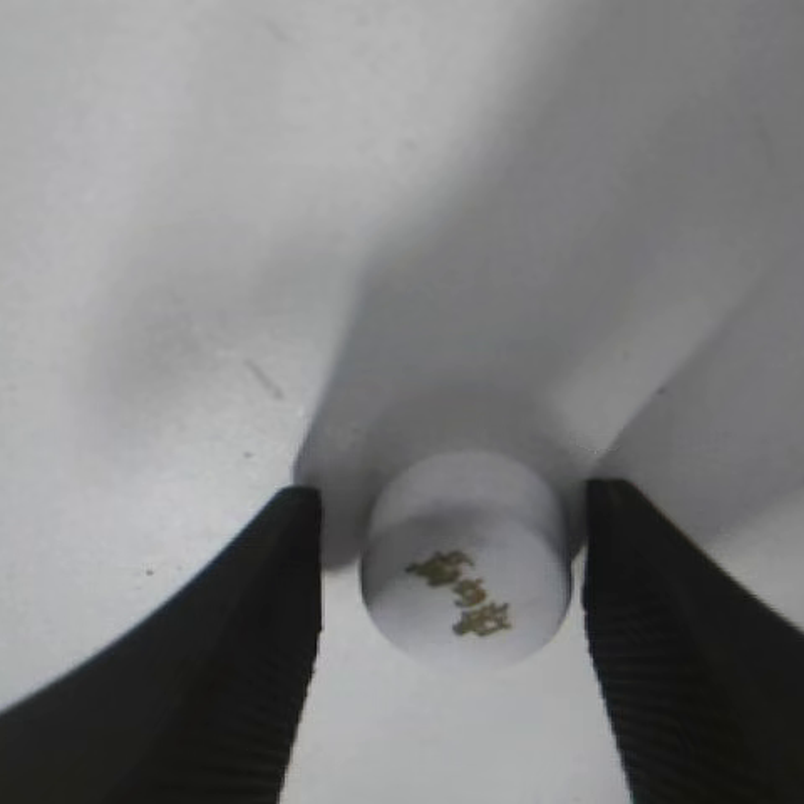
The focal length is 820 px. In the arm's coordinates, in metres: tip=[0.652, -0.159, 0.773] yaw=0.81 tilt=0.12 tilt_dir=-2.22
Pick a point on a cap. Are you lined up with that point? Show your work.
Cap: pixel (466, 570)
Spot straight below the gripper: (458, 544)
Offset right in the image ~ 0.002 m
Offset up in the image ~ 0.009 m (measured parallel to the ground, though from here the point appears below the landing spot)
Image right, in the arm's axes = (cos(yaw), sin(yaw)) = (cos(0.81), sin(0.81)) = (0.689, 0.724)
Image up, in the arm's axes = (-sin(yaw), cos(yaw)) = (-0.724, 0.689)
Move = offset right * image right + offset up * image up = 0.002 * (0.689, 0.724) + 0.009 * (-0.724, 0.689) = (-0.005, 0.008) m
New position = tip + move = (0.652, -0.159) + (-0.005, 0.008) = (0.647, -0.151) m
Distance to move = sqrt((-0.005)**2 + 0.008**2) = 0.009 m
Lined up (within 0.02 m)? 0.009 < 0.02, so yes
